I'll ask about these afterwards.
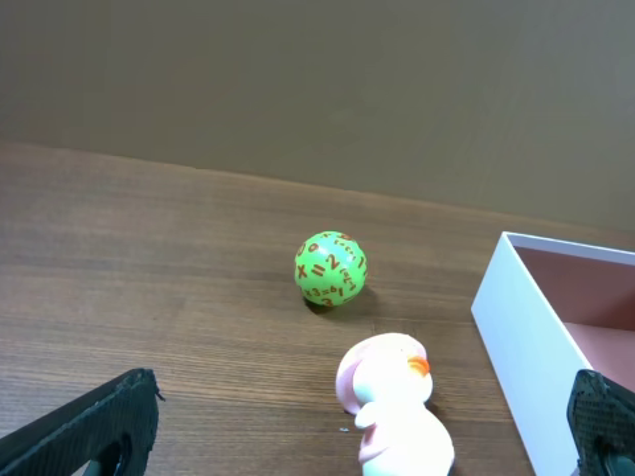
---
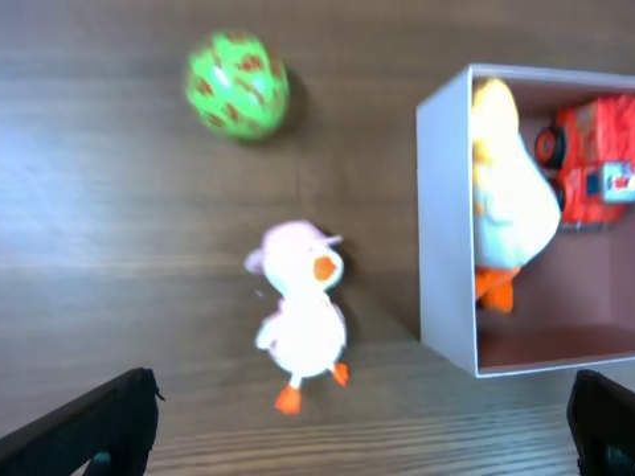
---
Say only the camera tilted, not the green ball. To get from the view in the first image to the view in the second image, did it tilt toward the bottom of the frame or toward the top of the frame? Toward the bottom of the frame.
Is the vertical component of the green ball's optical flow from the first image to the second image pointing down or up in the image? Up.
